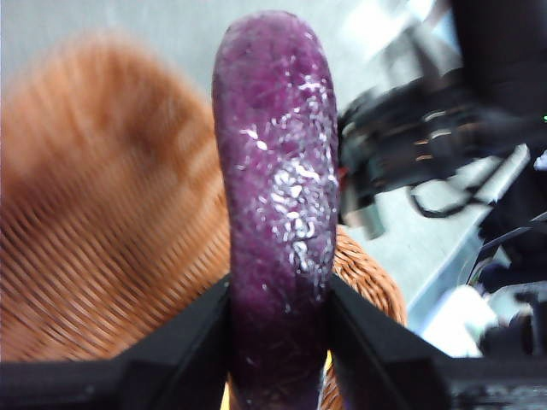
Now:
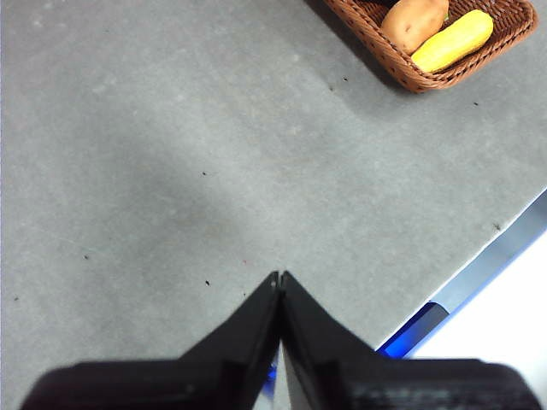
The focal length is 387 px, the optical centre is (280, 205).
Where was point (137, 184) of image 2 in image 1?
out of view
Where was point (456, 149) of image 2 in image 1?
hidden
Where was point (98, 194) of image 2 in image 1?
out of view
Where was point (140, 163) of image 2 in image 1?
out of view
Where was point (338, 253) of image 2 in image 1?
out of view
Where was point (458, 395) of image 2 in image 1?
on the gripper
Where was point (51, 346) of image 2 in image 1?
out of view
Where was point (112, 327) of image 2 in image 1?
out of view
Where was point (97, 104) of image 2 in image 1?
out of view
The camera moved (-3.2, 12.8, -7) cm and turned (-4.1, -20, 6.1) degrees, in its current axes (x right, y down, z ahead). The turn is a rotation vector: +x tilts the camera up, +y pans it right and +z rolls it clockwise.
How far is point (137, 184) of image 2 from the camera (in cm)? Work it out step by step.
Same point in image 1: out of view, so can't triangulate
Depth: about 42.4 cm
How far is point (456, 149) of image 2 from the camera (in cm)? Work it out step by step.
Same point in image 1: hidden, so can't triangulate
Depth: about 46.2 cm
